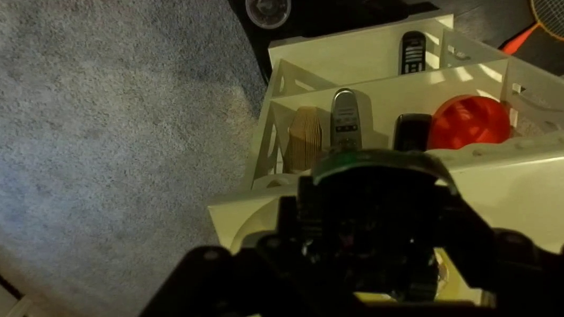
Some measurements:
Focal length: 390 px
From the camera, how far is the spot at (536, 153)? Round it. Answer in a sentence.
The spot at (536, 153) is at a depth of 0.28 m.
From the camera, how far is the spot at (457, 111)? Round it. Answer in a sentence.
The spot at (457, 111) is at a depth of 0.59 m.
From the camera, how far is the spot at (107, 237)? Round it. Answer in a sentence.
The spot at (107, 237) is at a depth of 1.82 m.
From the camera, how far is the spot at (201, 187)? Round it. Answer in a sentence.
The spot at (201, 187) is at a depth of 1.67 m.
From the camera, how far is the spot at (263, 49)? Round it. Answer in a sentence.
The spot at (263, 49) is at a depth of 1.00 m.
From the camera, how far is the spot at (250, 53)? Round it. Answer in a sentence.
The spot at (250, 53) is at a depth of 1.40 m.
